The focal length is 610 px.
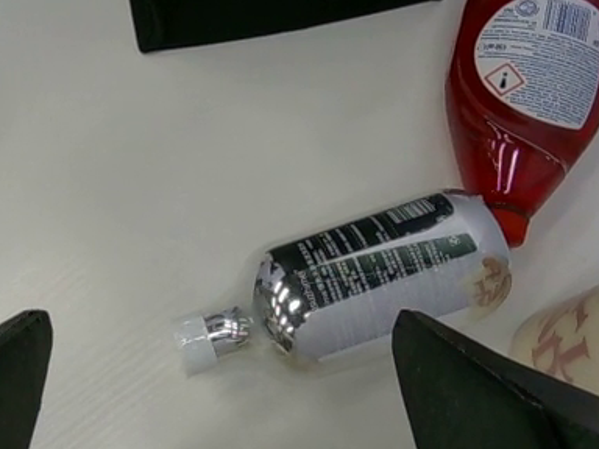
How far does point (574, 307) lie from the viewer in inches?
11.72

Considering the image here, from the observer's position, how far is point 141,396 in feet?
1.085

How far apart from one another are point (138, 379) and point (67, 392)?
0.040 meters

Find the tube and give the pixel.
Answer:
(384, 275)

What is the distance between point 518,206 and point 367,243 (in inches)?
3.95

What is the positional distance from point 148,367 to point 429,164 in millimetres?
211

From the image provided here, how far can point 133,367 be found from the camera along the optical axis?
0.336m

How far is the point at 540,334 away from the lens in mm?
321

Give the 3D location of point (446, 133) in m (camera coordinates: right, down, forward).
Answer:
(0.092, -0.057, 0.401)

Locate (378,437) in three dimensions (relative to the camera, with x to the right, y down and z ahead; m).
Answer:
(0.042, 0.116, 0.334)

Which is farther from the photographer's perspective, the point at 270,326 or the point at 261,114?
the point at 261,114

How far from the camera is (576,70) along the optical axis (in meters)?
0.371

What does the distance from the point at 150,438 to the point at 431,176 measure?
228 millimetres

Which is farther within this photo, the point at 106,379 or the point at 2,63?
the point at 2,63

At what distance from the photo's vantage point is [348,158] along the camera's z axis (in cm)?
39.1

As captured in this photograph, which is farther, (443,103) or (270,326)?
(443,103)

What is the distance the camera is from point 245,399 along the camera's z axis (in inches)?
13.19

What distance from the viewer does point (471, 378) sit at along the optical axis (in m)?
0.106
